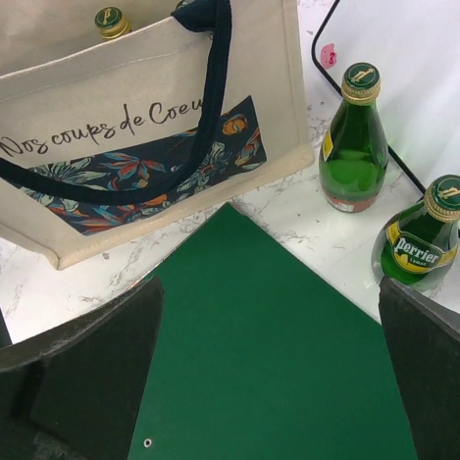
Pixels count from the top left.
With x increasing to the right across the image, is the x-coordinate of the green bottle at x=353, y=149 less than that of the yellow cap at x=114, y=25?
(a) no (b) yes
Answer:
(a)
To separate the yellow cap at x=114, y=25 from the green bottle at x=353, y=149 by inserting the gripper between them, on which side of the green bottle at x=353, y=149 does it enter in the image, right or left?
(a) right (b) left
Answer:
(b)
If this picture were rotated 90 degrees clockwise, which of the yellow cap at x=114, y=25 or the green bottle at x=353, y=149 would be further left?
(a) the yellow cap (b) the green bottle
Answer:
(b)
